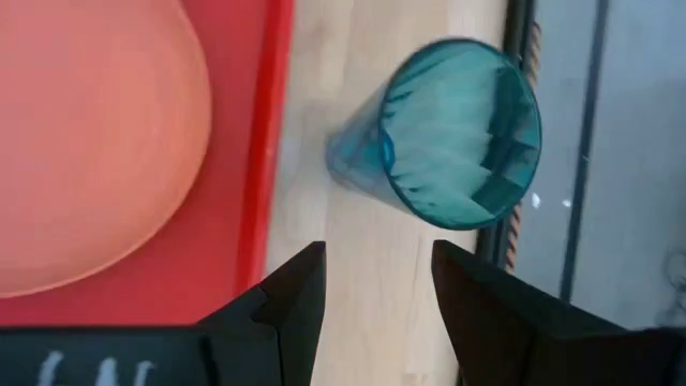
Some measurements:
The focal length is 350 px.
How far forward until the jaws are level with the tray at pixel (196, 266)? Answer: 13.6 cm
Left or right: which way must the jaws travel to line up with the tray at pixel (196, 266)? Answer: left
In the wrist cam, what up/down offset separates the end effector's pointing axis from the tray at pixel (196, 266)? Answer: 9.1 cm down
